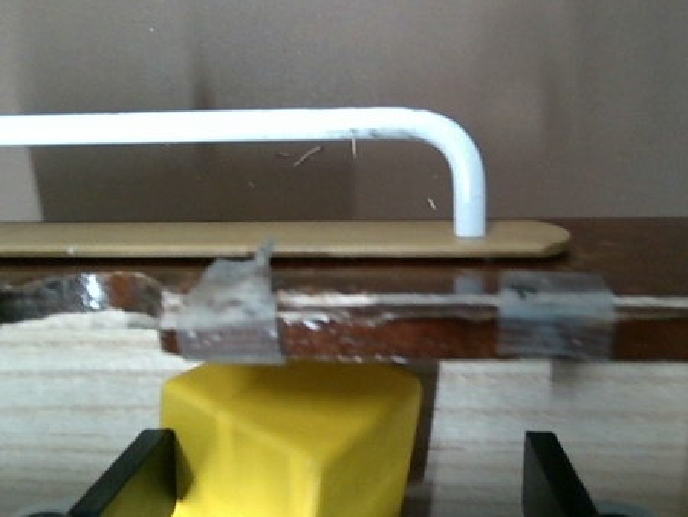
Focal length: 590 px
* **distance the surface at (537, 159) to the surface at (205, 107):** 0.167 m
* **straight-line distance the surface at (161, 26) to the yellow block located at (292, 481):** 0.239 m
